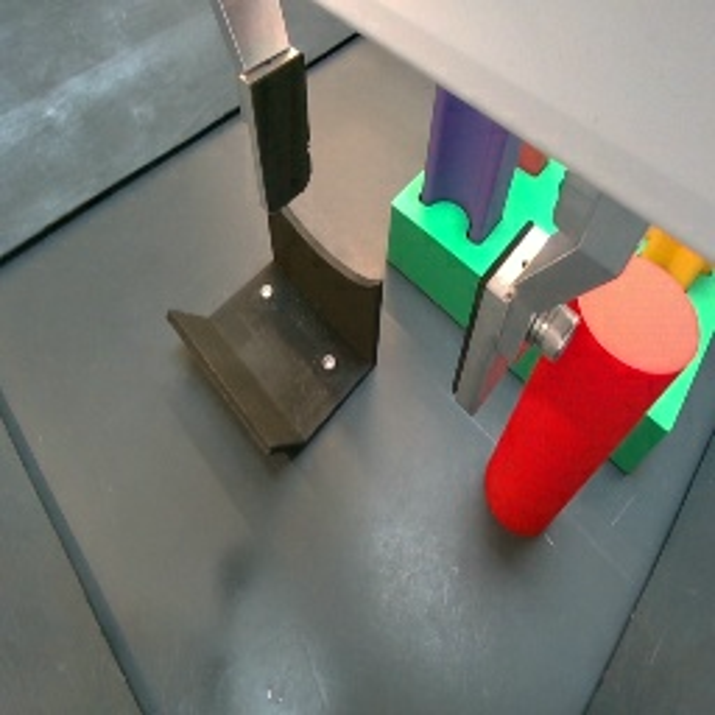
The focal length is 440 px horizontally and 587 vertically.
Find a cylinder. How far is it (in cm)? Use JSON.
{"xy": [638, 333], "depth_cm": 17.6}
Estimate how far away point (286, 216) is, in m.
0.333
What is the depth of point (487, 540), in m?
0.289
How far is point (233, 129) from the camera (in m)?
0.481
